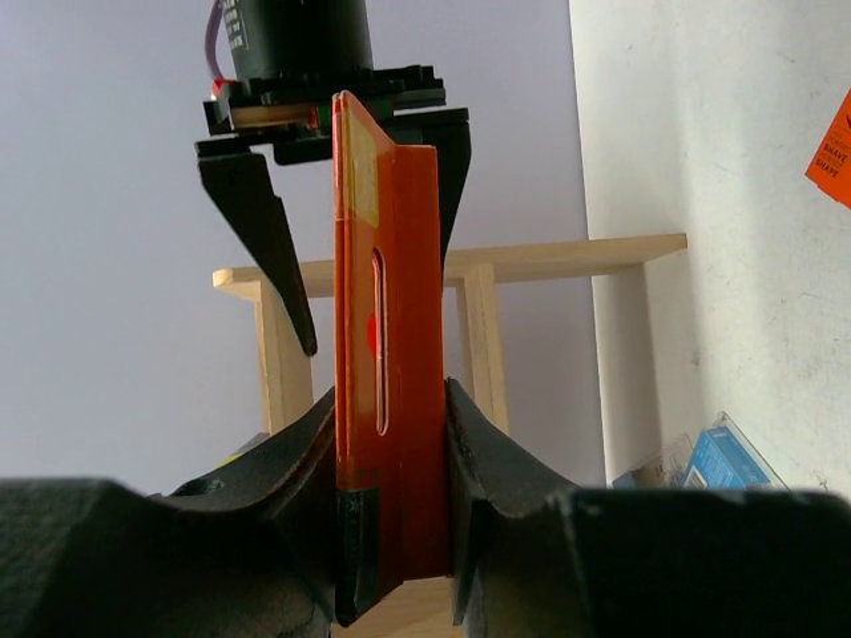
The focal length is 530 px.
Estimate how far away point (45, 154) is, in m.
0.729
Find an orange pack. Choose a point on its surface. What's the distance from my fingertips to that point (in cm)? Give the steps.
Where the fingertips would meet: pixel (405, 385), depth ≈ 14.9 cm
Orange pack: pixel (388, 278), depth ≈ 11.8 cm
Ahead = object depth − fingertip depth = 11.8 − 14.9 = -3.1 cm
Right of the fingertips ≈ -0.3 cm
Down from the fingertips ≈ -2.8 cm
Distance = √(ahead² + right² + down²) = √((-3.1)² + (-0.3)² + (-2.8)²) = 4.2 cm
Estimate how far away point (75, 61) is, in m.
0.726
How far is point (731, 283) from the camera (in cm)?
46.2
